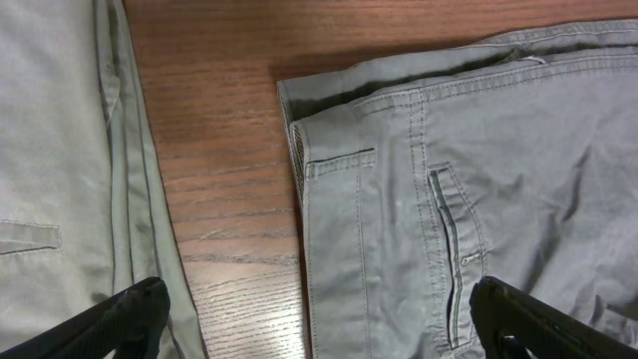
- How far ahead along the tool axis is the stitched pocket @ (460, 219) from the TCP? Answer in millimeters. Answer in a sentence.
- Along the gripper's pointing direction, the stitched pocket @ (460, 219) lies ahead of the fingertips by 118mm.
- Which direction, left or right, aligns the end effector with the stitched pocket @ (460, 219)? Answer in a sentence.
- To line up with the stitched pocket @ (460, 219), the gripper must shift right.
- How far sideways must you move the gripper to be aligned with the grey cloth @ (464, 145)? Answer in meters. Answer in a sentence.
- With respect to the gripper tips, the lateral displacement of the grey cloth @ (464, 145) is 0.099m right.
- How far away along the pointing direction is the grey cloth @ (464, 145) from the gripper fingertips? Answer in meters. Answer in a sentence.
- Along the gripper's pointing direction, the grey cloth @ (464, 145) lies ahead of the fingertips by 0.142m.
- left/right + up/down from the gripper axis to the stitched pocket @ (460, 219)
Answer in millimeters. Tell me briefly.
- Shift 96mm right and 51mm down.
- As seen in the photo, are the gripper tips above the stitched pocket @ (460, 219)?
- No.
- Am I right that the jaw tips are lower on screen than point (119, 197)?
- Yes.
